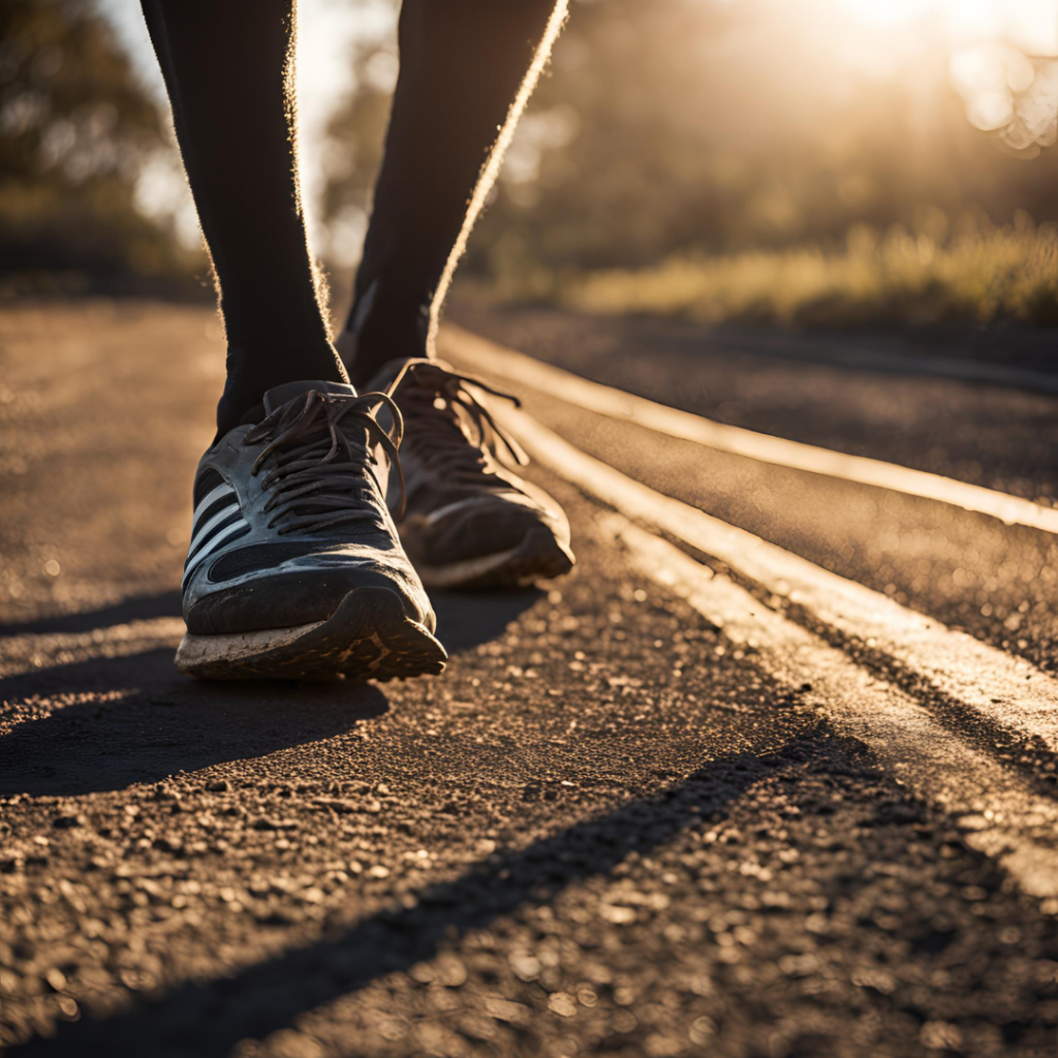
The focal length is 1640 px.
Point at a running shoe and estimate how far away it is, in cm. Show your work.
Pixel: (305, 548)
Edges: (303, 677), (307, 381)
Span in the image = √((307 - 303)² + (677 - 381)²) = 296 px
True span ≈ 12.7 cm
Distance from the camera = focal length · true span / span in the image = 1640 · 12.7 / 296 = 70.4 cm
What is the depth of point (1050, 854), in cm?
51.8
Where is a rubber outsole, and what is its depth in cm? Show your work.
Pixel: (321, 647)
Edges: (176, 659), (434, 638)
Span in the image = √((434 - 176)² + (659 - 638)²) = 259 px
True span ≈ 10.6 cm
Distance from the camera = focal length · true span / span in the image = 1640 · 10.6 / 259 = 67.1 cm
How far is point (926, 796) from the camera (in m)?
0.558
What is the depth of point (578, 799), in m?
0.571
